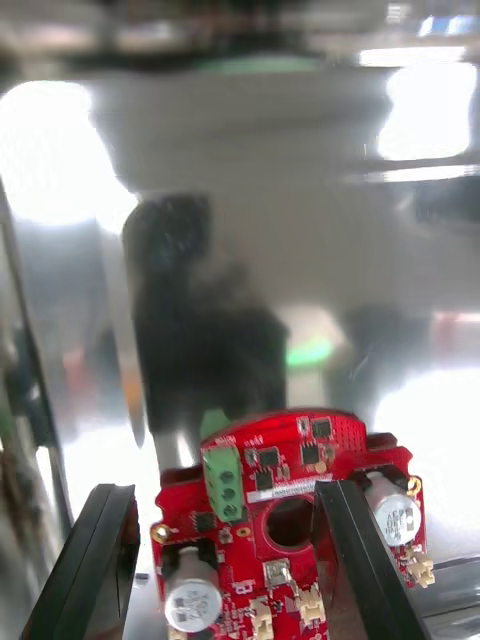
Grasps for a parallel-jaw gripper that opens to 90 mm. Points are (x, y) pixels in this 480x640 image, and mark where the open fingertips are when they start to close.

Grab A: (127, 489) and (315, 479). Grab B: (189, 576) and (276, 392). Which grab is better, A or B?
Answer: A

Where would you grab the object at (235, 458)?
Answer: [[171, 486], [275, 477]]

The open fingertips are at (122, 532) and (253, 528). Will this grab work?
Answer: No

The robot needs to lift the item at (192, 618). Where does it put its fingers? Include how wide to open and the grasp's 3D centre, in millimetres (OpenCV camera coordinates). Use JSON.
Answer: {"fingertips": [[123, 579], [254, 566]], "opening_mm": 40, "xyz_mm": [-12, 81, 120]}

